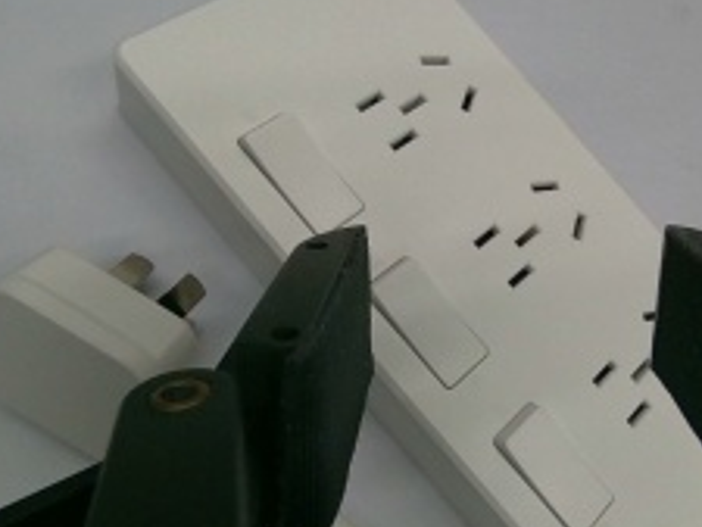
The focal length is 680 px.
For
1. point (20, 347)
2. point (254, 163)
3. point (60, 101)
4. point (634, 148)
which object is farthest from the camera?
point (634, 148)

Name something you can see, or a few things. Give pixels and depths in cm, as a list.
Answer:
- power strip [494, 260]: 16.1 cm

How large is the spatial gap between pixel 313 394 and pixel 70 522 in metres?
0.03

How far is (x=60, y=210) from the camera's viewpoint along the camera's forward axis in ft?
0.56

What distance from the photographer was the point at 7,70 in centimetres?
18.1

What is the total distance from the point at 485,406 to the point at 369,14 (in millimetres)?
104

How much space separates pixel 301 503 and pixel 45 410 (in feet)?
0.28

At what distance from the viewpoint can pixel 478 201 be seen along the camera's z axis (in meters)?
0.17

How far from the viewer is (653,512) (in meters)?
0.15

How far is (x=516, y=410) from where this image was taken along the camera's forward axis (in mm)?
150

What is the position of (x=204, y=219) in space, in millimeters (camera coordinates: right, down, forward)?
(-35, -11, 177)

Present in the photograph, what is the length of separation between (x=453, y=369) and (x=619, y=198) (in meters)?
0.07

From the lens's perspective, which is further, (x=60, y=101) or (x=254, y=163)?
(x=60, y=101)

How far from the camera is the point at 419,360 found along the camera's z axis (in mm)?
150

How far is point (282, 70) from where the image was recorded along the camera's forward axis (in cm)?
16.8

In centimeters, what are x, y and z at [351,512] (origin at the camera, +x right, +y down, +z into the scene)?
(0.0, 5.9, 16.0)

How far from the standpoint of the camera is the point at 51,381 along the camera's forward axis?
13.8cm

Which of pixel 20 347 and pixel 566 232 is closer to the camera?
pixel 20 347
